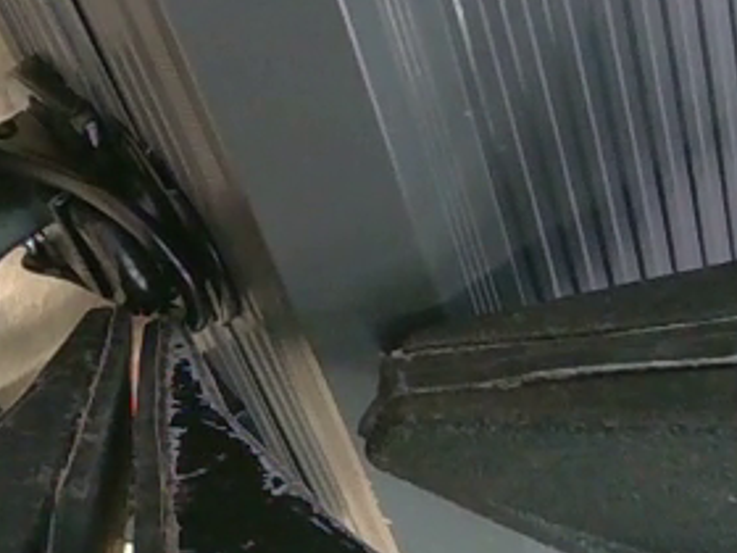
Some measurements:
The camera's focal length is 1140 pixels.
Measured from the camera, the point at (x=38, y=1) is 13 cm away.
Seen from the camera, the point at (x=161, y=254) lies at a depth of 14 cm.
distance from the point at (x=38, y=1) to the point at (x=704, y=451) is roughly 9 cm
